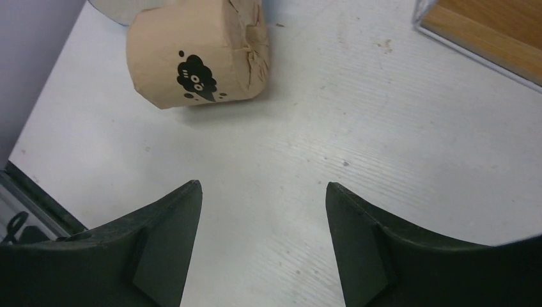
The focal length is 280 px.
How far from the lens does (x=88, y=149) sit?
1.355 ft

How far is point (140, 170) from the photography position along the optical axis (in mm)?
368

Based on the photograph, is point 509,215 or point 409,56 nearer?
point 509,215

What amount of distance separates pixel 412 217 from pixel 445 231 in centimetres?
2.7

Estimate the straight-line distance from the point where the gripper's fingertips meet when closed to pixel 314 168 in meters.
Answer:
0.143

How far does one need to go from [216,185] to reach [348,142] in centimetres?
15.3

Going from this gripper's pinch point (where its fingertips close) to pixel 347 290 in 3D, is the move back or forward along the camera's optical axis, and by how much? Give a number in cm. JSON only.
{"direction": "back", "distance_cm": 3.8}

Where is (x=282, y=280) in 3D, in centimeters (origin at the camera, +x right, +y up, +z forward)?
(1.4, -12.5, 27.2)

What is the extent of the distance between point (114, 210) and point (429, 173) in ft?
1.237

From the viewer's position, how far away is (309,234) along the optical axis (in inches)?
10.70

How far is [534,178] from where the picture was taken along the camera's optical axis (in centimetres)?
21.7

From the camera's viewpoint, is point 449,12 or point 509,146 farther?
point 449,12

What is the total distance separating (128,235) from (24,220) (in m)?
0.499

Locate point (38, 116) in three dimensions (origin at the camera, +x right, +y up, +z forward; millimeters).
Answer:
(-401, 65, 477)

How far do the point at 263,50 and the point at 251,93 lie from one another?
0.184ft

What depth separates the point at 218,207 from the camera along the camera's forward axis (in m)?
0.314

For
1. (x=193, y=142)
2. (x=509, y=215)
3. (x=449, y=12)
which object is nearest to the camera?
(x=509, y=215)

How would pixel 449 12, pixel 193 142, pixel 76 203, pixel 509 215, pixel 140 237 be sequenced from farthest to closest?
pixel 76 203 > pixel 193 142 > pixel 449 12 > pixel 509 215 > pixel 140 237

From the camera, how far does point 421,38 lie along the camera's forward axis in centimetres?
26.9

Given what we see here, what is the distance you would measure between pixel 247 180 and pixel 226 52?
0.137m

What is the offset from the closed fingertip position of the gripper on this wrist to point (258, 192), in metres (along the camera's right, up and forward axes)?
(-0.008, -0.025, 0.151)

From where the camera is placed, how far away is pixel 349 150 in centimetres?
27.4

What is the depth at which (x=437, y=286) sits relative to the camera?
0.180 feet

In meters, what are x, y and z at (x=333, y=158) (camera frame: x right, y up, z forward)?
(0.064, -0.005, 0.278)

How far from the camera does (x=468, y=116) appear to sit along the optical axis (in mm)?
242

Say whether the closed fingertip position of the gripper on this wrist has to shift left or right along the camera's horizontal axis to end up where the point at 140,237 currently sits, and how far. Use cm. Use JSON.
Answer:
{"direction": "left", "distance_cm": 3.3}

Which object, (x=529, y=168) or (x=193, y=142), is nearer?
(x=529, y=168)
